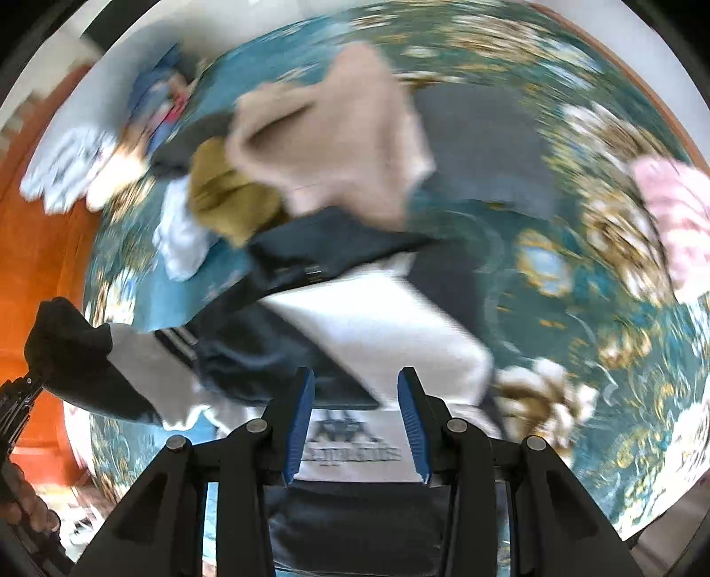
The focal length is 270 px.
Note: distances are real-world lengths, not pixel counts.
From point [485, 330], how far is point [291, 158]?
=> ~28.7 cm
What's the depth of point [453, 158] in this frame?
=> ~27.9 cm
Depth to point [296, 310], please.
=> ~30.6 cm
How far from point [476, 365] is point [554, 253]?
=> ~17.9 cm
